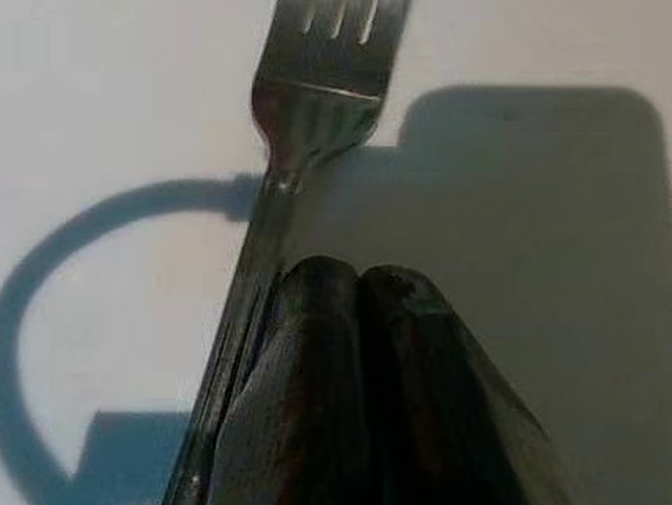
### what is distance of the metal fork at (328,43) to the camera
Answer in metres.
About 0.129 metres

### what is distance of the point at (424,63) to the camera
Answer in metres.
About 0.129 metres

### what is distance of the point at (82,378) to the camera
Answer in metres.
About 0.103 metres

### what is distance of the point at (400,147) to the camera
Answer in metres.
About 0.122 metres

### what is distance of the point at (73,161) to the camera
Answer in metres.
About 0.118 metres

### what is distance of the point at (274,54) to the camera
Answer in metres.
About 0.129 metres

